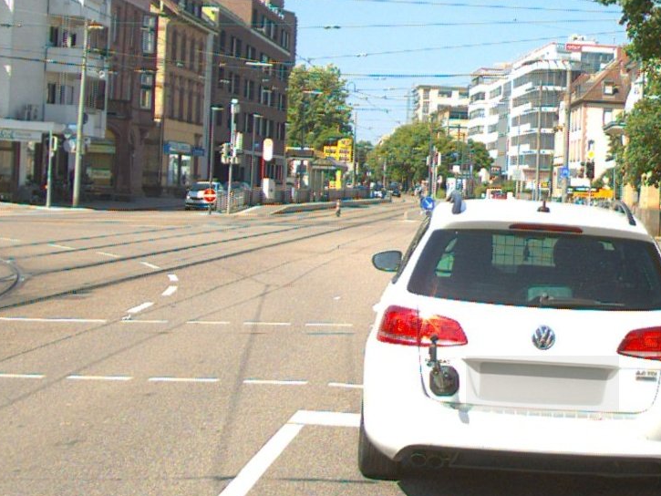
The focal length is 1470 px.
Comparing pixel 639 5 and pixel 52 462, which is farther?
pixel 639 5

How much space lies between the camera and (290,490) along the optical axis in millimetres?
7428

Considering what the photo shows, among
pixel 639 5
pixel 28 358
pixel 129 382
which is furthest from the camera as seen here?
pixel 639 5

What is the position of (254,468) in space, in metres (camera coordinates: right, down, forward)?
(-0.39, 1.10, 7.98)

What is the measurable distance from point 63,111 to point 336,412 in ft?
225

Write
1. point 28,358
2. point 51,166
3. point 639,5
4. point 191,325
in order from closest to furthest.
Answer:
point 28,358, point 191,325, point 639,5, point 51,166

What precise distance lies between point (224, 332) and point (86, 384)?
398 centimetres

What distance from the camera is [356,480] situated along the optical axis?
302 inches

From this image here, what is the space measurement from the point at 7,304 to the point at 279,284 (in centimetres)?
542

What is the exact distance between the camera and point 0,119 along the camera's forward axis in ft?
236

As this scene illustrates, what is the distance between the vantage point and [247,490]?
24.4 ft

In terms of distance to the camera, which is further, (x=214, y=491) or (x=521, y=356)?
(x=214, y=491)

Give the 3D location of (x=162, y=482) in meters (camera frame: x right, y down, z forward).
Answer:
(-0.82, 1.11, 7.59)

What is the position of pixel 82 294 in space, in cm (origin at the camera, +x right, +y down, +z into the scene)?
(-328, 58, 2046)

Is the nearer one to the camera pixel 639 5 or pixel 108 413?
pixel 108 413

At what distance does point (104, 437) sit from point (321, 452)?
1361mm

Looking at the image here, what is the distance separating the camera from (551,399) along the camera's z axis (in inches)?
257

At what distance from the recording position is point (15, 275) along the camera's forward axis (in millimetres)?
23891

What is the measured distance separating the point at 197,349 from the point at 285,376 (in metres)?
1.92

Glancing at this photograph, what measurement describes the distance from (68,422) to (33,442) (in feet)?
1.84

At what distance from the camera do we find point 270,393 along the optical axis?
10792 millimetres

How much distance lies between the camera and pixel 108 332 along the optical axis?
1516 centimetres

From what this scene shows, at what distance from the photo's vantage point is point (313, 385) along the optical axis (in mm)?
11265
